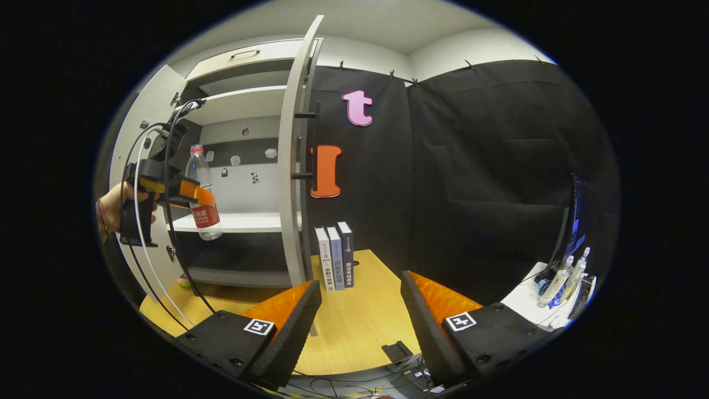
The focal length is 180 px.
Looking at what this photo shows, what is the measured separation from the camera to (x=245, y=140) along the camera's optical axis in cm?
61.5

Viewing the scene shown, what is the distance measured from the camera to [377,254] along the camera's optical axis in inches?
42.43

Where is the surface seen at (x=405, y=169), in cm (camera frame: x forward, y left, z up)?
(103.3, -31.1, 24.3)

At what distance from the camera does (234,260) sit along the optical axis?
1.860ft

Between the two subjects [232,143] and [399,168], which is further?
[399,168]

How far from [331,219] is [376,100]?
86.6 cm

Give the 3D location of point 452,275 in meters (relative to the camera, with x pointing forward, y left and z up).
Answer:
(0.854, -0.577, -0.480)

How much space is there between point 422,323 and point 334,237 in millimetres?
539

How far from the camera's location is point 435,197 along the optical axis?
959mm

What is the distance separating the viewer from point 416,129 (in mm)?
994

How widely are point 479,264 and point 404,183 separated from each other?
2.299ft

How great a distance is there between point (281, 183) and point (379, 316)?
1.906 ft

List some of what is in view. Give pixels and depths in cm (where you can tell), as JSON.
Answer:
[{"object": "bottle", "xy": [207, 216]}, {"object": "desk", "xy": [360, 321], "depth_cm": 46.5}, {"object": "cabinet", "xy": [243, 105], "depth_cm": 45.1}]

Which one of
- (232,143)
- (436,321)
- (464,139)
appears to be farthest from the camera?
(464,139)

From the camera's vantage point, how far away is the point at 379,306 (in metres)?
0.546

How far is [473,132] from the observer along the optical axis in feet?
2.264

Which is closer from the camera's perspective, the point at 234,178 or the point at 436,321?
the point at 436,321

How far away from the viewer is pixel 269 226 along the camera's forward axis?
44.1 centimetres
